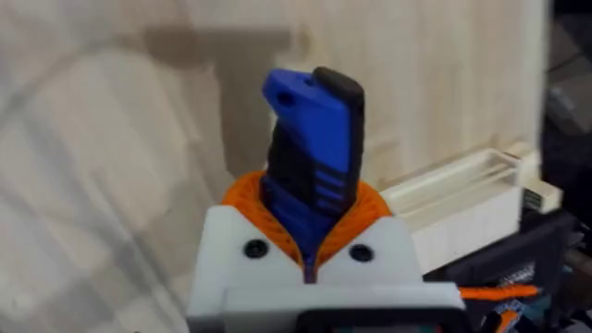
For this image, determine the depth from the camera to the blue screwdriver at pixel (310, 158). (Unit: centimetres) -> 15.5 centimetres
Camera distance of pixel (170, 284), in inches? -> 14.9 inches
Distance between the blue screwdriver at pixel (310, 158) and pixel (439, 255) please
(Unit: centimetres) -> 34.6 centimetres
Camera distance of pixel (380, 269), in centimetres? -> 13.6 centimetres
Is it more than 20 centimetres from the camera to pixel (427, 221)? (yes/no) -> Yes
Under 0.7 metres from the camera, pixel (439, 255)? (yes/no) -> Yes
